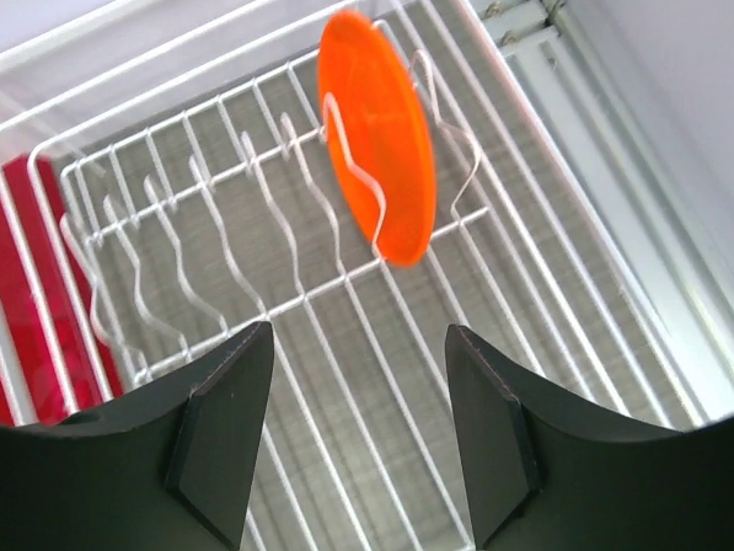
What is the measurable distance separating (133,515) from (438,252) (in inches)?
12.02

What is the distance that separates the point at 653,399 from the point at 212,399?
331 mm

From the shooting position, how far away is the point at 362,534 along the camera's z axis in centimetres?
31.9

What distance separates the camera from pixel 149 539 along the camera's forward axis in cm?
7.0

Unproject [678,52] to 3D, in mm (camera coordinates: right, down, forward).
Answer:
(216, -155, 332)

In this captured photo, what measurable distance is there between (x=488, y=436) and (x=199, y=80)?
1.191ft

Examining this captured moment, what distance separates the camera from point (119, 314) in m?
0.356

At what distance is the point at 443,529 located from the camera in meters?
0.319

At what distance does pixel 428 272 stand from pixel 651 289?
15.9 cm

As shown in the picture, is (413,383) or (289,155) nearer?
(413,383)

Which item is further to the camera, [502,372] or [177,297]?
[177,297]

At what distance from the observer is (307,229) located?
36.2cm

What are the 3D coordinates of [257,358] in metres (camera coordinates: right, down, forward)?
(-0.029, 0.022, 0.129)

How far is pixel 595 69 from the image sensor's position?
39.6cm

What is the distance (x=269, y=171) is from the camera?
1.225 ft

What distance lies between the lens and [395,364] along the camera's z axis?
1.115ft
